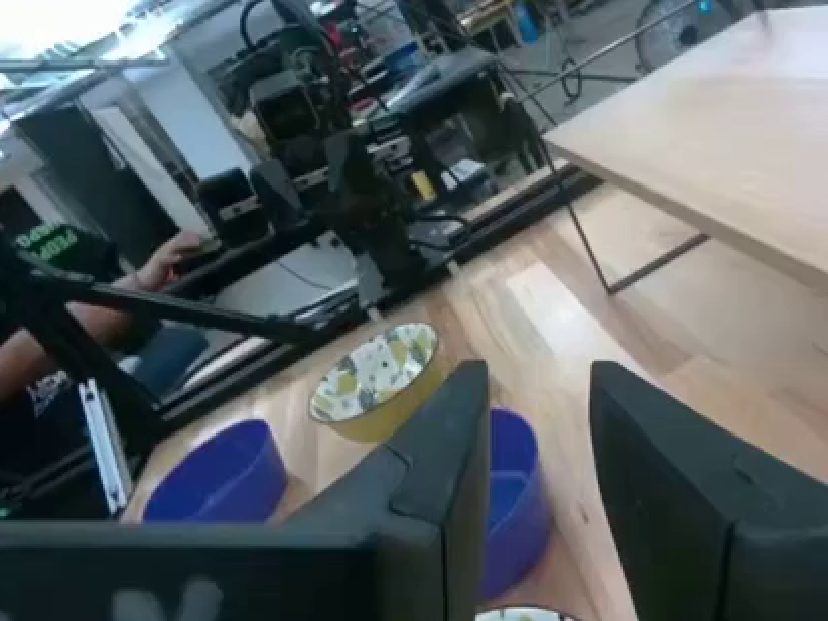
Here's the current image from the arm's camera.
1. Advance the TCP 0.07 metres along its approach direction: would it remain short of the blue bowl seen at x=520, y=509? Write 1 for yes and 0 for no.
1
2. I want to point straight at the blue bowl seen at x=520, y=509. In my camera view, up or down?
down
